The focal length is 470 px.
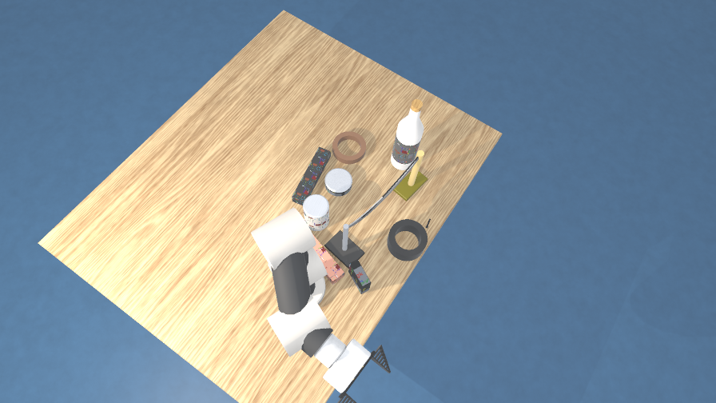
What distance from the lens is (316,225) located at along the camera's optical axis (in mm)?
1370

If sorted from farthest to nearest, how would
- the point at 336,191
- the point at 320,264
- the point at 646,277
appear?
the point at 646,277 → the point at 336,191 → the point at 320,264

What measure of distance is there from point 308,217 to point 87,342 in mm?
1397

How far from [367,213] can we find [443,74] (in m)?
1.733

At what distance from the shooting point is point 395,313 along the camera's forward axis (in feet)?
7.166

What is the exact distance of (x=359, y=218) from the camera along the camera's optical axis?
128.8cm

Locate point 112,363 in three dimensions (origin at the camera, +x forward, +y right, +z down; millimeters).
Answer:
(2038, -1058, 696)

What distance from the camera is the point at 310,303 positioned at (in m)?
1.054

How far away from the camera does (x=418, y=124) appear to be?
4.347 feet

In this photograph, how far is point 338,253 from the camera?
1.378 metres

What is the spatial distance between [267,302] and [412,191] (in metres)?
0.548

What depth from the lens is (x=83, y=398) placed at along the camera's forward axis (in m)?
1.976

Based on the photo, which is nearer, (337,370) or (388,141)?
(337,370)

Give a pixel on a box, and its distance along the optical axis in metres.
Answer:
[311, 176], 1.456 metres

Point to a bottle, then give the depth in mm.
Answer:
(407, 137), 1350 mm

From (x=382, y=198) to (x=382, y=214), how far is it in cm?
13.0

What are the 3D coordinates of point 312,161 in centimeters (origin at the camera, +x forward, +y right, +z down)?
(147.8, -14.1, -12.6)

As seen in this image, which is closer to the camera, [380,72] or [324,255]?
[324,255]

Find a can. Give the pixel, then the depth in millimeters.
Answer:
[316, 212], 1326 millimeters

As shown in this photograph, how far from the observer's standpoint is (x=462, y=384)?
207.0 cm
